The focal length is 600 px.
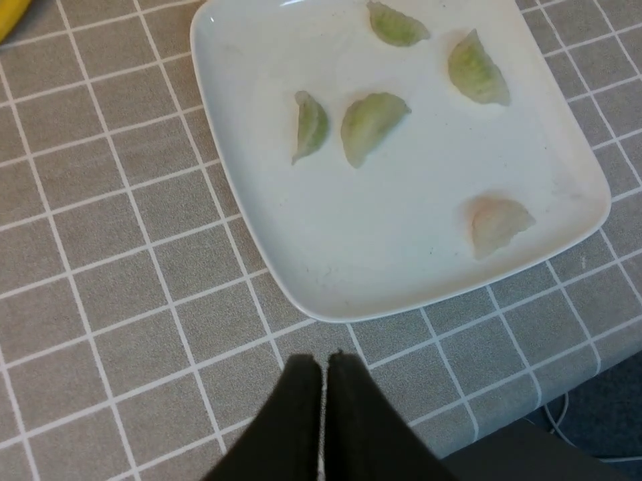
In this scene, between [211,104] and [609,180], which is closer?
[211,104]

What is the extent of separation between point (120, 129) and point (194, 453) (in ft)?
0.675

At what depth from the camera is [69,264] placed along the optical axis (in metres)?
0.357

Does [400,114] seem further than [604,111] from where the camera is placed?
No

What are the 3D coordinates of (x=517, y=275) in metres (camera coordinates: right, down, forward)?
(0.130, 0.023, 0.402)

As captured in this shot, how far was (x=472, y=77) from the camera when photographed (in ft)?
1.361

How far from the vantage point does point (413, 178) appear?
40.0cm

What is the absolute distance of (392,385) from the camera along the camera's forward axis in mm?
368

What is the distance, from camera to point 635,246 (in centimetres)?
42.4

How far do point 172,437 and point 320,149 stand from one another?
200 millimetres

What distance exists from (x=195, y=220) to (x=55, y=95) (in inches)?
4.82

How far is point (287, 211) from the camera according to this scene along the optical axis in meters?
0.383

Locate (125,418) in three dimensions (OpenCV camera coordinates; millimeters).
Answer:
(-110, 100, 337)

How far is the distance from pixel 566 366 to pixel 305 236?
0.614 ft

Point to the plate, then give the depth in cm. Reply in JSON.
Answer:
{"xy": [257, 167], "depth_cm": 38.9}

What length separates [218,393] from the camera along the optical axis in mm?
349

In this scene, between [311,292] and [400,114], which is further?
[400,114]

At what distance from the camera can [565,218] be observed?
15.92 inches
